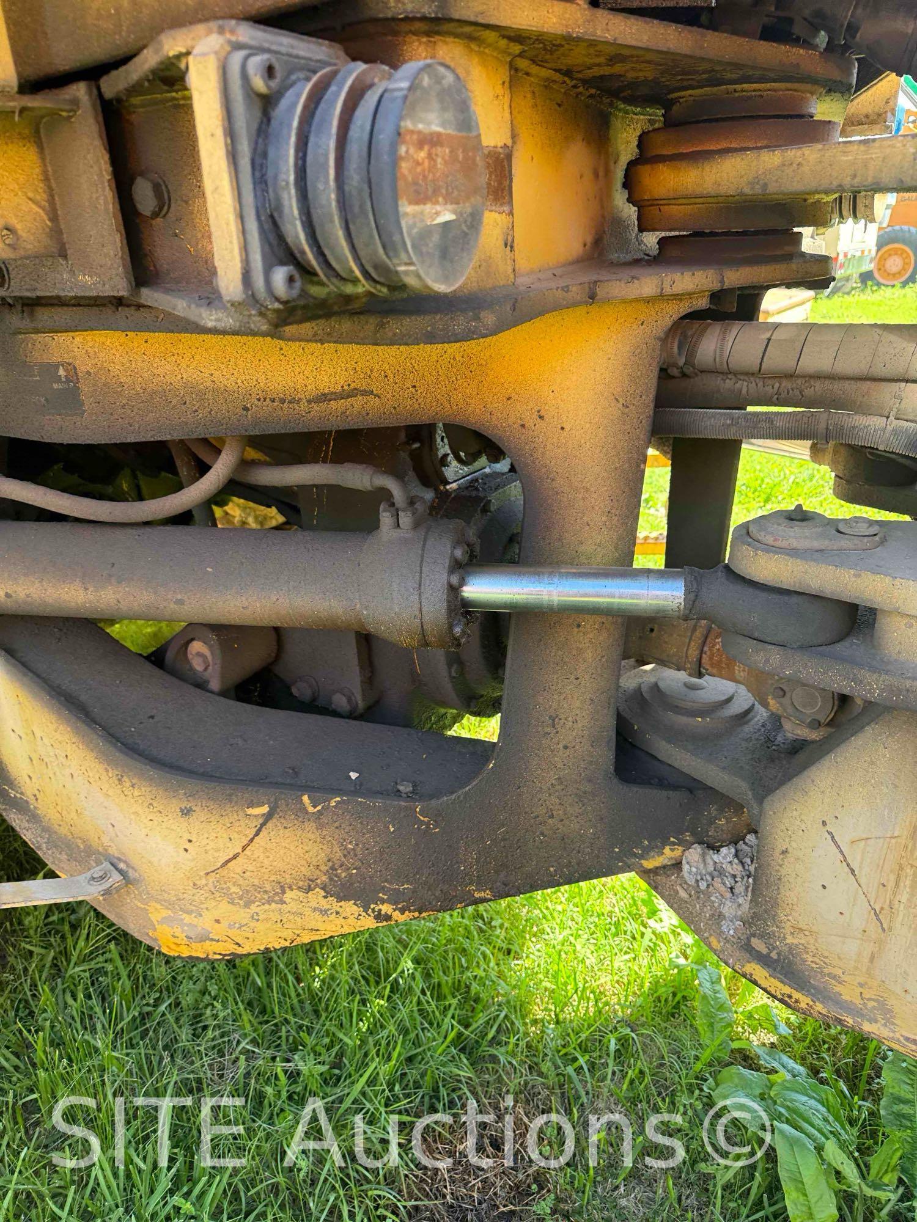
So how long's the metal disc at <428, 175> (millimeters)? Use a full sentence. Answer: In real life, the metal disc at <428, 175> is about 200mm long.
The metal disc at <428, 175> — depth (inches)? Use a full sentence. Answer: The metal disc at <428, 175> has a depth from the camera of 47.4in.
